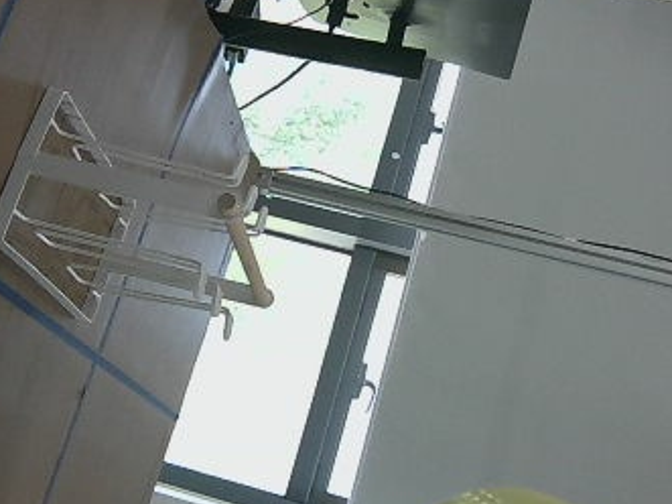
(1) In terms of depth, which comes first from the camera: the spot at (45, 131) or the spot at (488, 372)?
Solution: spot at (45, 131)
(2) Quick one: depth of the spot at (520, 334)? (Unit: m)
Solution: 2.62
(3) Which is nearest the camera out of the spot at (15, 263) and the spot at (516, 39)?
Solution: spot at (15, 263)
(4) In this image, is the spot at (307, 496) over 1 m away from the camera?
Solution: Yes.
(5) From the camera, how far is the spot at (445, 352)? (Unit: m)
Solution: 2.62
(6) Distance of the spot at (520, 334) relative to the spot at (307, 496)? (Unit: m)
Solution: 0.77
